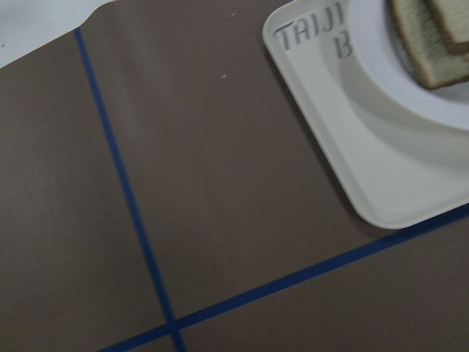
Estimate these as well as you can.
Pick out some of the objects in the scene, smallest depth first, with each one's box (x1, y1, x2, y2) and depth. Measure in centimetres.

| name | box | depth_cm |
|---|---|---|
| white rectangular tray | [263, 0, 469, 229] | 32.2 |
| bread slice | [428, 0, 469, 54] | 32.2 |
| bread slice | [388, 0, 469, 89] | 32.9 |
| white round plate | [348, 0, 469, 131] | 35.3 |

